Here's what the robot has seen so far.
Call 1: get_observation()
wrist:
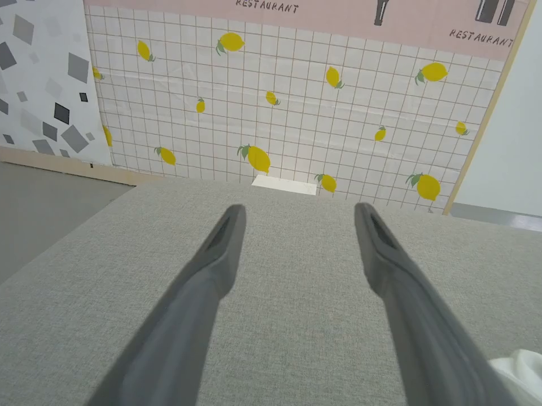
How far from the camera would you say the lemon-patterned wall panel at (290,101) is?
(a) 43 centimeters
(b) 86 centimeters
(b)
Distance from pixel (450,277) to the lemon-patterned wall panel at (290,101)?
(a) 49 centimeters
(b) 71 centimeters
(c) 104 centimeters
(b)
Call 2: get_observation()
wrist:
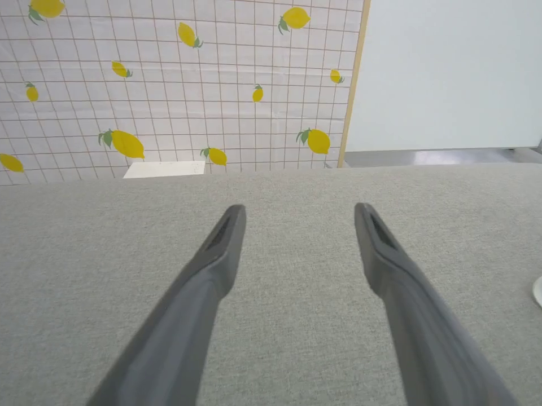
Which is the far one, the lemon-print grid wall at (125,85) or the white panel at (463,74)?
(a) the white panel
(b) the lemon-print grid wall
(a)
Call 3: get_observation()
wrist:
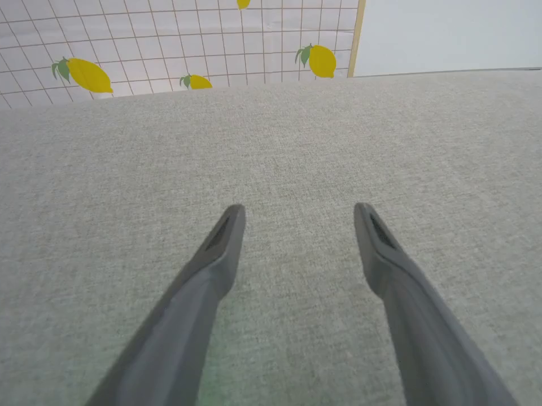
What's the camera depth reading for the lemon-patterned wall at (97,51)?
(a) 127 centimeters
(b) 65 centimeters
(b)
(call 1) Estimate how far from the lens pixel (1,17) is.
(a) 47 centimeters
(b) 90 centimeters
(b)
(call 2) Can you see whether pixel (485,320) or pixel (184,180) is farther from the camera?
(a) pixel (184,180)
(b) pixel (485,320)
(a)
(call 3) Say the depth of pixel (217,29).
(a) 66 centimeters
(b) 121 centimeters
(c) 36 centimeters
(a)
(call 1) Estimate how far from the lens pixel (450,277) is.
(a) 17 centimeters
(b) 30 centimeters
(b)
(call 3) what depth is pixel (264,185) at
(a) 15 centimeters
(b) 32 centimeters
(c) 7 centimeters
(a)
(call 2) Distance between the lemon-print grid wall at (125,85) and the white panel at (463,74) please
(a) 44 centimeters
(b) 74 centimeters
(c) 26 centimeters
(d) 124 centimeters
(d)
